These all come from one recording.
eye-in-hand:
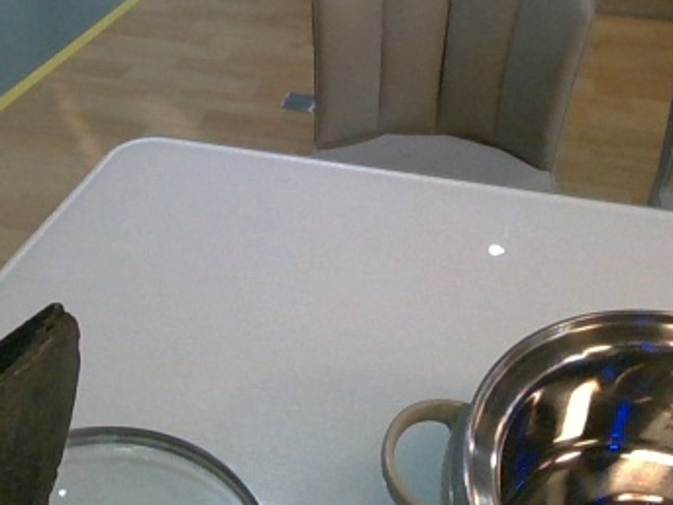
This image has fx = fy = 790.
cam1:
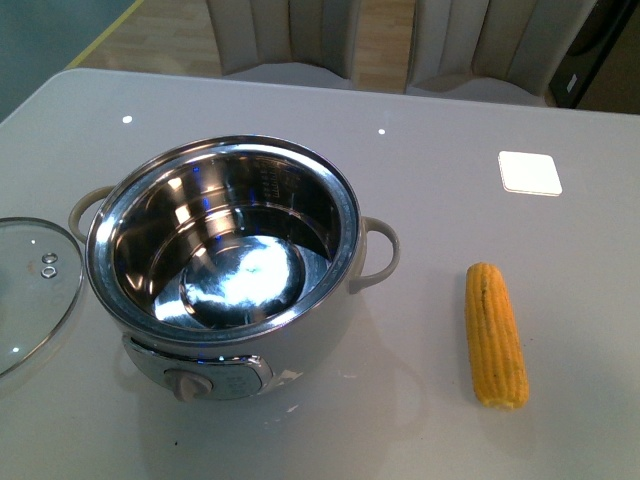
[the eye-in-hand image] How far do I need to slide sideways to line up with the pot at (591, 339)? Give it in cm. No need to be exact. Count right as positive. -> 13
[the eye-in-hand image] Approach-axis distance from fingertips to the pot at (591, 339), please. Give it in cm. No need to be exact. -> 24
